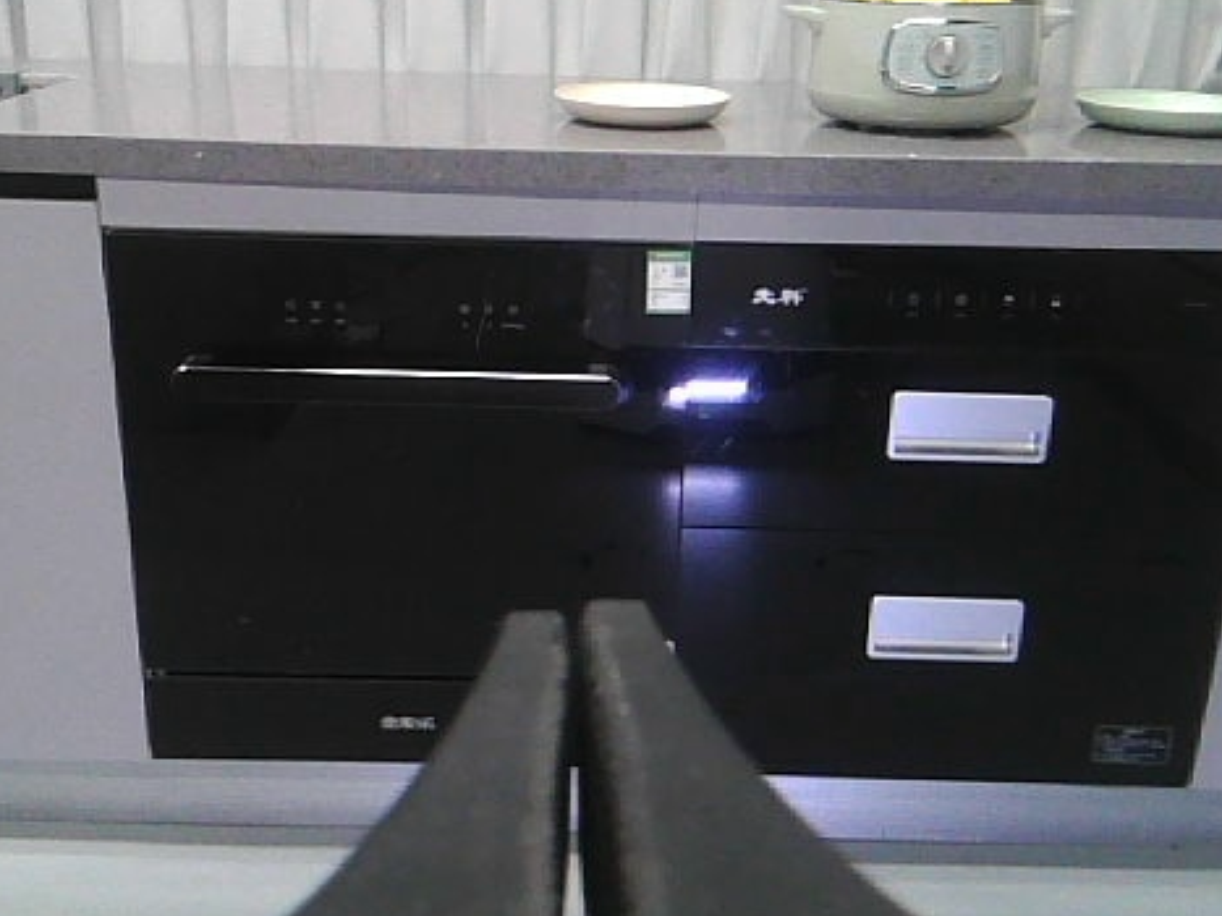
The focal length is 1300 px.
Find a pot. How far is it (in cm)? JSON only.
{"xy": [893, 64], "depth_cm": 129.7}
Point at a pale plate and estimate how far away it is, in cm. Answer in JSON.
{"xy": [613, 111], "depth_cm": 134.2}
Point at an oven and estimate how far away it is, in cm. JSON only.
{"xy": [917, 490], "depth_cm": 133.9}
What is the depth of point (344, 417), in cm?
132.1
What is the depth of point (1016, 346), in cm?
128.7
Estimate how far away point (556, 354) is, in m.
1.297
